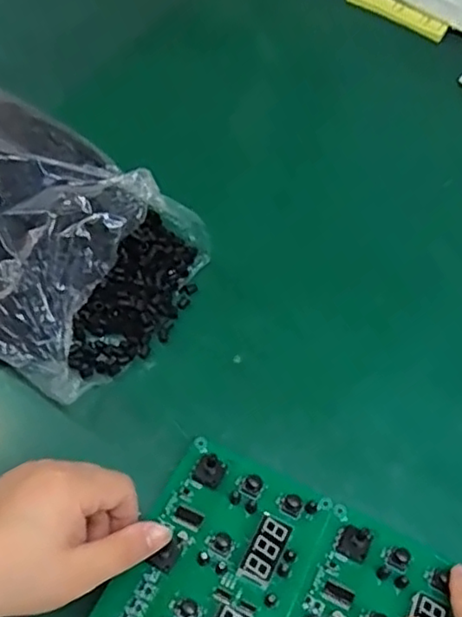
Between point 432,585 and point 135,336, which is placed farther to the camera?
point 135,336

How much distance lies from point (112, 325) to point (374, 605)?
0.855 ft

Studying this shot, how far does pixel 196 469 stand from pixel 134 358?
0.330ft

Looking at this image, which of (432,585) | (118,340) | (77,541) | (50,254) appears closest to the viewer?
(77,541)

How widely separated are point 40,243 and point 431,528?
1.037ft

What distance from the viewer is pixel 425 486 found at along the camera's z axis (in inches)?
16.61

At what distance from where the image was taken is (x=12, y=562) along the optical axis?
30.7 cm

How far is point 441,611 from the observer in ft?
1.177

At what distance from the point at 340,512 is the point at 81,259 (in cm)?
23.6

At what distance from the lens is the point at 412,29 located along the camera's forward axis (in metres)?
0.683

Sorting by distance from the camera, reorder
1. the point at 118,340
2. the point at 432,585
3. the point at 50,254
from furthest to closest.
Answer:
the point at 118,340 → the point at 50,254 → the point at 432,585

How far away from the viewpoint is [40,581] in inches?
12.27

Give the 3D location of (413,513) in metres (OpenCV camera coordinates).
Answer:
(0.119, 0.135, 0.411)

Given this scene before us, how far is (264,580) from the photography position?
365 millimetres

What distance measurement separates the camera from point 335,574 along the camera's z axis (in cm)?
37.7

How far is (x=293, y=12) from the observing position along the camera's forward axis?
714 mm

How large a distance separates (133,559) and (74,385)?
13.9 cm

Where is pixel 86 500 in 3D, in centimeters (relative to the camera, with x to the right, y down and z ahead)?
(-7.6, 10.1, 32.6)

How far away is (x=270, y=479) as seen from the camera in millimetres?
412

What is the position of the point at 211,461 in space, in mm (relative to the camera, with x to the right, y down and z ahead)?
(-13, 99, 403)

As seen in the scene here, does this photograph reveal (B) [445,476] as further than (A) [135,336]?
No

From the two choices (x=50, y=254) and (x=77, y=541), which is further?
(x=50, y=254)

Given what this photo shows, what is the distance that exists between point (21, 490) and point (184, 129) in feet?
1.616
